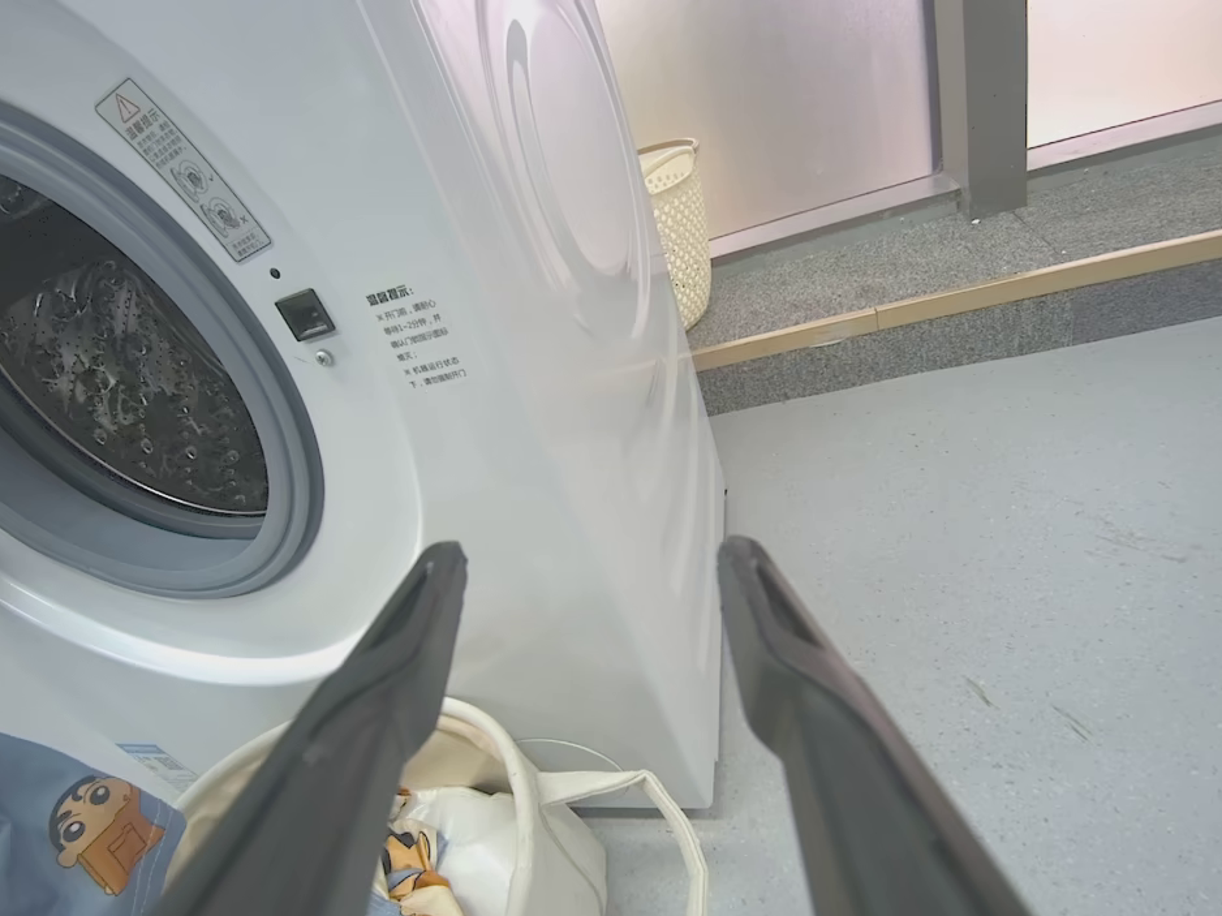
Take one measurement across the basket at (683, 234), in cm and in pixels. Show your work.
True size ≈ 26.2 cm
Opposite edges: (667, 141), (699, 319)
Size in the image = √((699 − 667)² + (319 − 141)²) = 181 px
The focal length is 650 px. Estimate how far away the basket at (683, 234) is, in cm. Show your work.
Depth = focal length × true size / size in the image = 650 × 26.2 / 181 = 94.1 cm
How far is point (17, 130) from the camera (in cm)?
27.9
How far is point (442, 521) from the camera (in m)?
0.355
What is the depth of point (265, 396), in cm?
34.4
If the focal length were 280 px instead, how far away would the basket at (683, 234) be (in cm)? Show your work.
Depth = focal length × true size / size in the image = 280 × 26.2 / 181 = 40.5 cm
